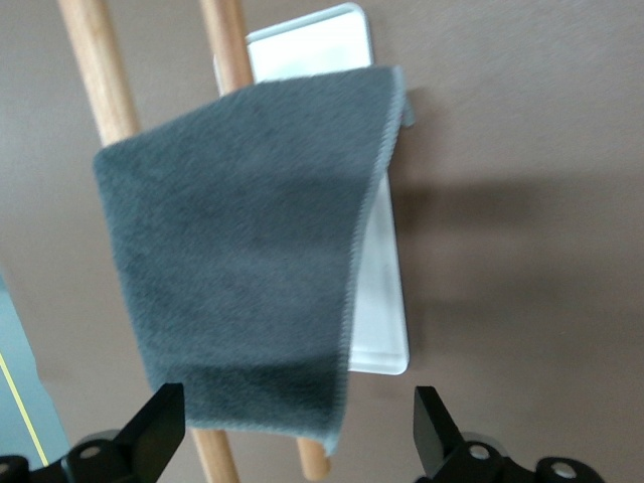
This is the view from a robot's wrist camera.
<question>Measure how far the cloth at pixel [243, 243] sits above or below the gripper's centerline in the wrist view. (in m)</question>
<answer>0.064 m up</answer>
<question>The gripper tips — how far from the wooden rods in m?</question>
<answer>0.149 m</answer>
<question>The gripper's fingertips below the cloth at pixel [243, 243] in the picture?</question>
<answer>yes</answer>
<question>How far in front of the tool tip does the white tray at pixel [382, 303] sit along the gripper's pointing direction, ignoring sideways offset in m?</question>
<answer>0.109 m</answer>
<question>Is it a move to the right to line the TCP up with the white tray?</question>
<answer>yes</answer>
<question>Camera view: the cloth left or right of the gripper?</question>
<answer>left</answer>
